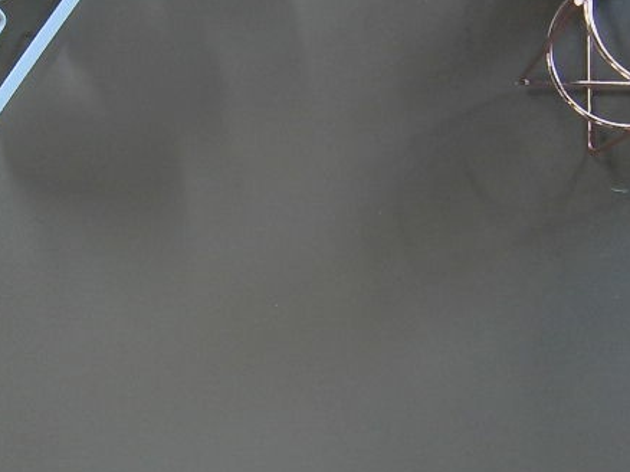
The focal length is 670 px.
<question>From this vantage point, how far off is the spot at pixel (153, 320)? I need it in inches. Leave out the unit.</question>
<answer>16.3</answer>
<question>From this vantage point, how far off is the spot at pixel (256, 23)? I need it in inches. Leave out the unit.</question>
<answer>17.2</answer>
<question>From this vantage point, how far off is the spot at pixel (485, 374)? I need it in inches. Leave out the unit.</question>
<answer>15.9</answer>
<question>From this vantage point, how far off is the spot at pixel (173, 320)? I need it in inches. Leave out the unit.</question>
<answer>16.3</answer>
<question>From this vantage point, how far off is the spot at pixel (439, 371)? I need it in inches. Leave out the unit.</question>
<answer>15.9</answer>
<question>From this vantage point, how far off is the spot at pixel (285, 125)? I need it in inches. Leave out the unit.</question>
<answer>16.9</answer>
